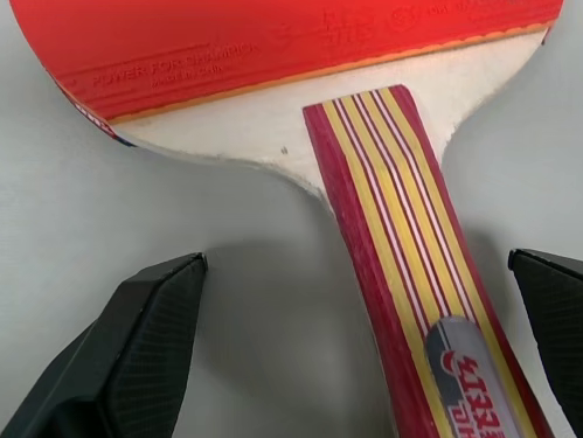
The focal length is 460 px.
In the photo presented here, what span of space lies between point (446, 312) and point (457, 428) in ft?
0.065

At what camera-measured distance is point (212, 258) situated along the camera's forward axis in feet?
0.351

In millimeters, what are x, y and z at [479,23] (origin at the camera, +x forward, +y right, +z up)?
(115, 48, 49)

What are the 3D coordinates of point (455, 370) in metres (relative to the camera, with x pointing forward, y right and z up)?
(0.079, 0.029, -0.027)

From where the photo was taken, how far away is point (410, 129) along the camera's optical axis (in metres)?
0.102

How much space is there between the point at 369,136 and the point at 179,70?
4.4 cm

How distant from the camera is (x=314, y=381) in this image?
0.100m

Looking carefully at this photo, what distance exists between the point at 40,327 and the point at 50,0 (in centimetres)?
7.4

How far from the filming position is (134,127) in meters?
0.107

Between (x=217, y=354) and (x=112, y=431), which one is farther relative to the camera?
(x=217, y=354)

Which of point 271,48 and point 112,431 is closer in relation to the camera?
point 112,431

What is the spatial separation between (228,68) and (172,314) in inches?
2.19

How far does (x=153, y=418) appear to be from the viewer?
2.83 inches

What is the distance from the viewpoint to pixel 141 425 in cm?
6.8

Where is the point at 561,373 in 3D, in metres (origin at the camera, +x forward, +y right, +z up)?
(0.077, 0.047, -0.027)

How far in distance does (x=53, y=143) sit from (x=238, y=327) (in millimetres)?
63

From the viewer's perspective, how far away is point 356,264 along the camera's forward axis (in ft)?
0.301

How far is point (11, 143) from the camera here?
0.111 m

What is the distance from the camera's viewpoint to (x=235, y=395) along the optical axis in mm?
98

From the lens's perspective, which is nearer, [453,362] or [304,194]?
[453,362]

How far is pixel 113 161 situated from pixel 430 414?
89 millimetres
